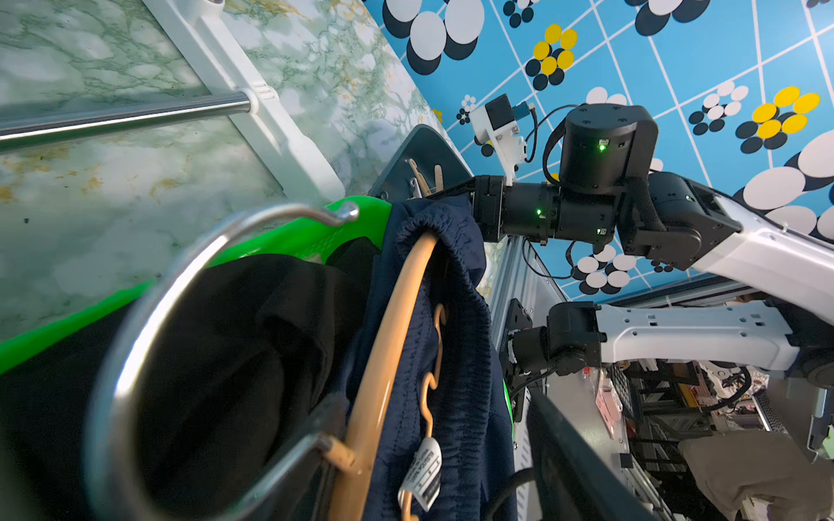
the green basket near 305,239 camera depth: 20.1 cm
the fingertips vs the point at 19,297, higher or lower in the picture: lower
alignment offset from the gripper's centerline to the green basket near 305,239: left: 8.6 cm, up: 0.0 cm
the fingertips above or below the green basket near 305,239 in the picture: below
